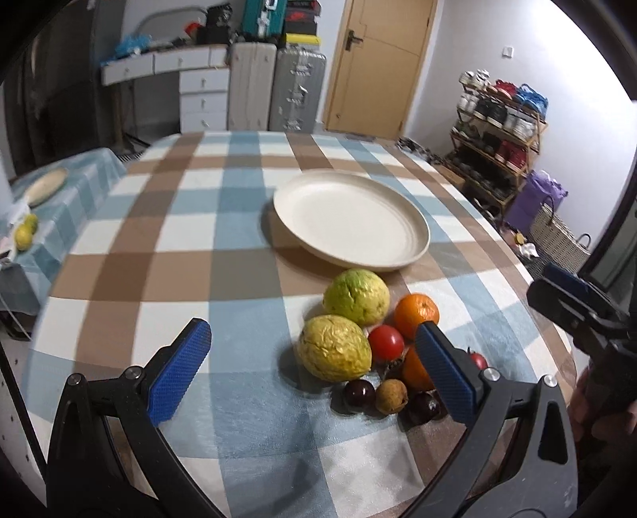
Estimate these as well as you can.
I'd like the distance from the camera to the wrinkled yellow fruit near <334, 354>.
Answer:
14.0 centimetres.
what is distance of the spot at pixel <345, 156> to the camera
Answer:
50.0 centimetres.
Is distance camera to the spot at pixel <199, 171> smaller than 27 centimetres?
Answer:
No.
